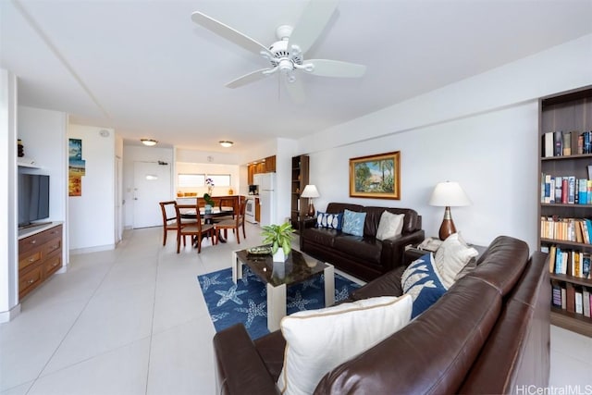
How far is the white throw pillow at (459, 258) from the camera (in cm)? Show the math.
Opposite edges: (441, 281), (477, 250)
True size ~ 30.6 cm
Size in the image = sqrt((477 - 441)**2 + (281 - 250)**2) = 48 px
Focal length ~ 220 px
Distance = focal length * true size / size in the image = 220 * 30.6 / 48 = 140.2 cm
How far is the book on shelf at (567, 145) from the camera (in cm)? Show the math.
Opposite edges: (567, 132), (567, 156)
True size ~ 20.1 cm
Size in the image = 156 - 132 = 24 px
Distance = focal length * true size / size in the image = 220 * 20.1 / 24 = 184.2 cm
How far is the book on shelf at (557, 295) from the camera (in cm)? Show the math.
Opposite edges: (556, 283), (556, 306)
True size ~ 20.2 cm
Size in the image = 306 - 283 = 23 px
Distance = focal length * true size / size in the image = 220 * 20.2 / 23 = 193.2 cm
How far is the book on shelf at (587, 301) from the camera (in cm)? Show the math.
Opposite edges: (587, 289), (587, 317)
True size ~ 23.0 cm
Size in the image = 317 - 289 = 28 px
Distance = focal length * true size / size in the image = 220 * 23.0 / 28 = 180.7 cm
